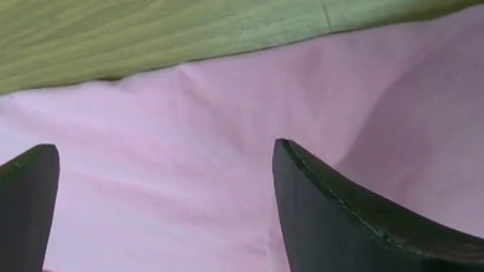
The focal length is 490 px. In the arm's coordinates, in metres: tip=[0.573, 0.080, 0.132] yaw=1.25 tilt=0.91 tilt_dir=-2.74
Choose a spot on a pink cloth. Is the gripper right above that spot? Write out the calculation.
Pink cloth: pixel (447, 115)
Going straight down, the gripper lands at: (295, 96)
Error right in the image ≈ 0.059 m
Error up in the image ≈ 0.002 m
Image right, in the arm's axes = (cos(yaw), sin(yaw)) = (cos(1.25), sin(1.25)) = (0.315, 0.949)
Image up, in the arm's axes = (-sin(yaw), cos(yaw)) = (-0.949, 0.315)
Move = error right × image right + error up × image up = 0.059 × (0.315, 0.949) + 0.002 × (-0.949, 0.315) = (0.017, 0.057) m
Target = tip + move = (0.573, 0.080) + (0.017, 0.057) = (0.590, 0.137) m
Distance to move = √(0.017² + 0.057²) = 0.059 m
Lined up (within 0.02 m)? 0.059 ≥ 0.02, so no
